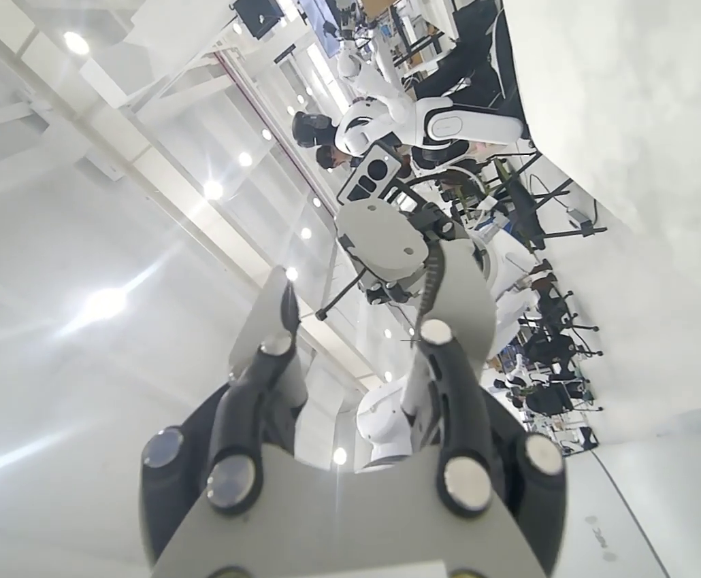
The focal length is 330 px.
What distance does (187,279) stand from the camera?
517.6 cm

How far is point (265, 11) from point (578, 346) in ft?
20.489

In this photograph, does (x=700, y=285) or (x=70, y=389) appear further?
(x=70, y=389)

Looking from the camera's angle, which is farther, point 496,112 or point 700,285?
point 496,112

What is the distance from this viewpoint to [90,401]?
4.002 m

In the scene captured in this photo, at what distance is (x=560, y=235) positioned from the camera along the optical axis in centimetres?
215.6

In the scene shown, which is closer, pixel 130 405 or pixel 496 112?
pixel 496 112

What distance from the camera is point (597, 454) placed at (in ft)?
1.325

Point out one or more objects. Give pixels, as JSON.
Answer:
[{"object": "zip tie", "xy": [346, 291]}]

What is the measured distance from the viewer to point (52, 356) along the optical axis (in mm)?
3841

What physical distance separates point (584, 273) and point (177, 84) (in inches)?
263.93

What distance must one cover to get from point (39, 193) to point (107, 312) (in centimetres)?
180.4

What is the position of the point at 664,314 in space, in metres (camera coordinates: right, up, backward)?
(1.963, -0.155, -1.852)

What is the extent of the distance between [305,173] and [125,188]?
3196mm

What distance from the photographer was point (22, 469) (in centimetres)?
343.3

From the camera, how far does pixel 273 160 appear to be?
6286mm

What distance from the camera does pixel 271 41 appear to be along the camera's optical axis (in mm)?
5183

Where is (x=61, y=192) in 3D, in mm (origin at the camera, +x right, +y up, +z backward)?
(-4022, 1360, -4299)
